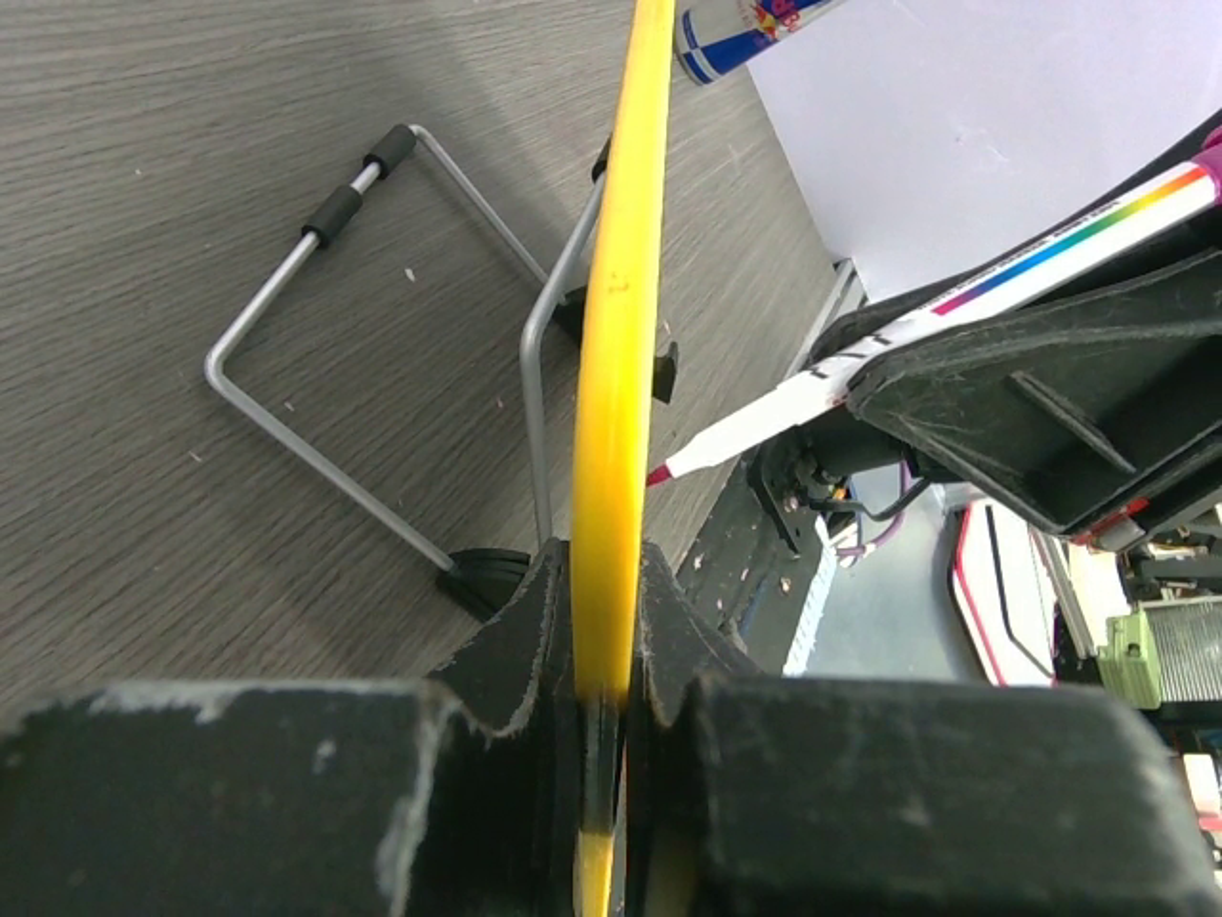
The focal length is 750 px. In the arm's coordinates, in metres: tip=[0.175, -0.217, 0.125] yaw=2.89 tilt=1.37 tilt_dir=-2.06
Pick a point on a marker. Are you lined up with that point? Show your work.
Marker: at (1186, 190)
Spot straight below the gripper: (294, 623)
Error right in the image ≈ 0.051 m
Error up in the image ≈ 0.065 m
Image right, in the arm's axes = (cos(yaw), sin(yaw)) = (cos(2.89), sin(2.89)) = (-0.969, 0.249)
Image up, in the arm's axes = (-sin(yaw), cos(yaw)) = (-0.249, -0.969)
Move = error right * image right + error up * image up = 0.051 * (-0.969, 0.249) + 0.065 * (-0.249, -0.969) = (-0.066, -0.050) m
Goal = tip + move = (0.175, -0.217) + (-0.066, -0.050) = (0.109, -0.267) m
Length of the move = sqrt((-0.066)^2 + (-0.050)^2) = 0.083 m
Lined up (within 0.02 m)? 0.083 >= 0.02, so no
